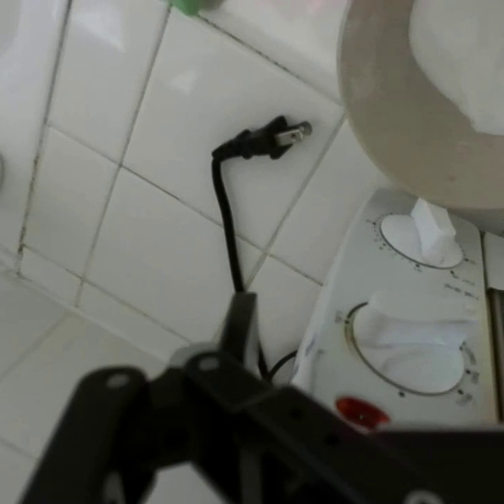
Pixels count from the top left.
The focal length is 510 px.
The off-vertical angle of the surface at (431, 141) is 31 degrees.
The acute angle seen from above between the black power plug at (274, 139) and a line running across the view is 27 degrees.
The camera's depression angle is 54 degrees.
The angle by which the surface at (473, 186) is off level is 66 degrees.
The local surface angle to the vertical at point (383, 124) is 29 degrees.
